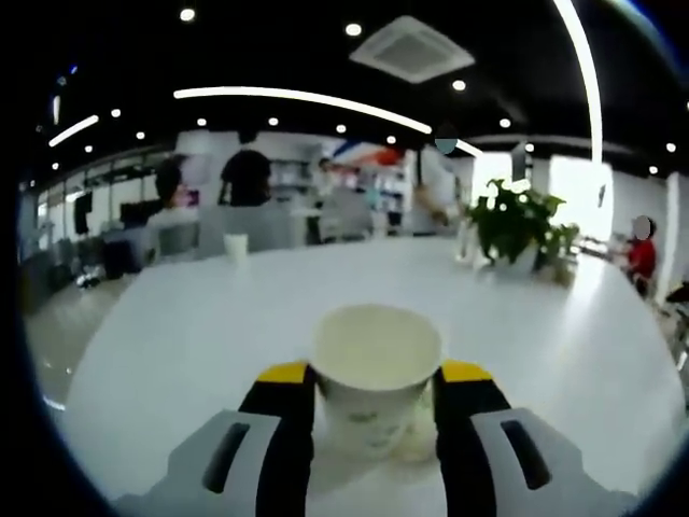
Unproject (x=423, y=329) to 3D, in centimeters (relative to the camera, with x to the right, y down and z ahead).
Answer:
(3.0, 3.4, 11.5)

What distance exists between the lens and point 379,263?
717 millimetres

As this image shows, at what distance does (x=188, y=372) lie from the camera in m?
0.20

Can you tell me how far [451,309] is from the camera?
1.386 ft

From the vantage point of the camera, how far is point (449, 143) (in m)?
1.33

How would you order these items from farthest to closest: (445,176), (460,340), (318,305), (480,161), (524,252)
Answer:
1. (480,161)
2. (445,176)
3. (524,252)
4. (318,305)
5. (460,340)

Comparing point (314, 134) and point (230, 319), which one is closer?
point (230, 319)

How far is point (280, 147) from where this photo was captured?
13.798 feet

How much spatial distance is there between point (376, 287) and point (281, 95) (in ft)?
11.04

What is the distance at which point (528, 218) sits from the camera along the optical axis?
498 millimetres

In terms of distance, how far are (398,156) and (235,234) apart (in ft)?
18.75

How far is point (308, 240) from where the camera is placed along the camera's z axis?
269.4cm

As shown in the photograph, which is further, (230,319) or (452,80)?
(452,80)

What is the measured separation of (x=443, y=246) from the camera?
1.05 meters

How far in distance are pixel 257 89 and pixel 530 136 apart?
5096 mm

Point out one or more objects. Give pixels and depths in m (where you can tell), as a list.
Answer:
- big round white table [194, 334]: 0.275 m
- cream paper cup [377, 371]
- green potted plant [515, 221]: 0.526 m

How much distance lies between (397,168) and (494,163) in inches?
102.21

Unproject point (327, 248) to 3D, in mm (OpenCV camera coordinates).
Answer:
(-158, -63, 905)
